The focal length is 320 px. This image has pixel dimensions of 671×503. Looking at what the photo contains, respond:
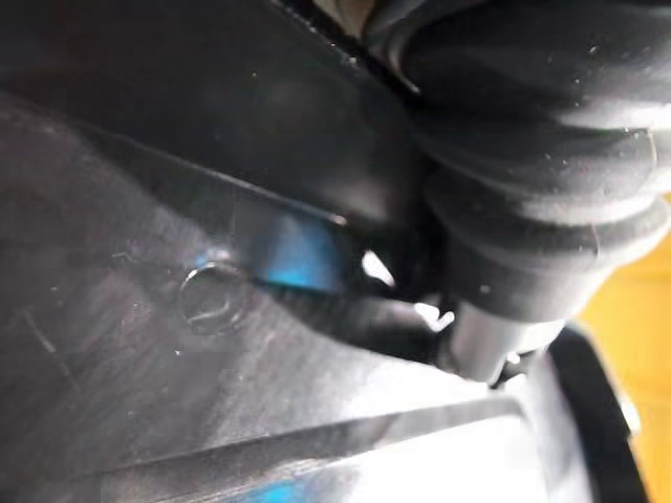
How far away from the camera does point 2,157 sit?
7.2 centimetres

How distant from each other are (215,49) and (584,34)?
0.229ft

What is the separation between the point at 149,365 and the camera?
7.9cm

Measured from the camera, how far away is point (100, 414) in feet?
0.24

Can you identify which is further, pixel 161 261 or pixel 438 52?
pixel 161 261

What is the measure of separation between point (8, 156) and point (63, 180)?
0.037 feet

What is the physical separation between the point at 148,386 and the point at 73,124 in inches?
2.68

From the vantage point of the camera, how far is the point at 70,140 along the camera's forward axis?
7.9 centimetres

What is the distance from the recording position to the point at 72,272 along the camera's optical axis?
0.07m

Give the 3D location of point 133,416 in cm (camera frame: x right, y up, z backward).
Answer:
(-5.0, -3.7, -7.5)

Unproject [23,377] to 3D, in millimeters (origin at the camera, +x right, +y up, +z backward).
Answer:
(-68, -25, -67)

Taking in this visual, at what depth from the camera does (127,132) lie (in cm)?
8.4

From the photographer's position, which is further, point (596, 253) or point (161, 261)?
point (161, 261)

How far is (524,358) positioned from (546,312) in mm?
25

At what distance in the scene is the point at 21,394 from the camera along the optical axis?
0.216 feet

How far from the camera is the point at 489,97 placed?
6.0 centimetres

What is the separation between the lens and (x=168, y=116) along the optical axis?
0.08m

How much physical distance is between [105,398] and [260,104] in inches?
3.09

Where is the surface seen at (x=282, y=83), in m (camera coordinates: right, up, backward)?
(-0.015, 0.042, -0.075)

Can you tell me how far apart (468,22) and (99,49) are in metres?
0.08
